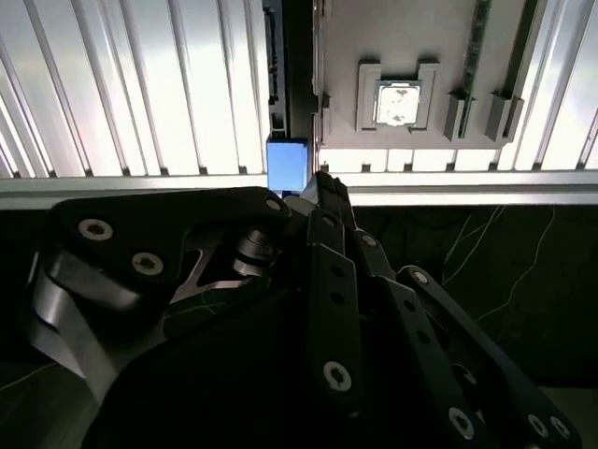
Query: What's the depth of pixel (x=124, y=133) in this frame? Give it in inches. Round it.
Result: 14 inches
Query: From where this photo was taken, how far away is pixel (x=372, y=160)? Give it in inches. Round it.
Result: 14 inches
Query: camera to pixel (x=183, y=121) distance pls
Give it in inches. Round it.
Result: 13 inches
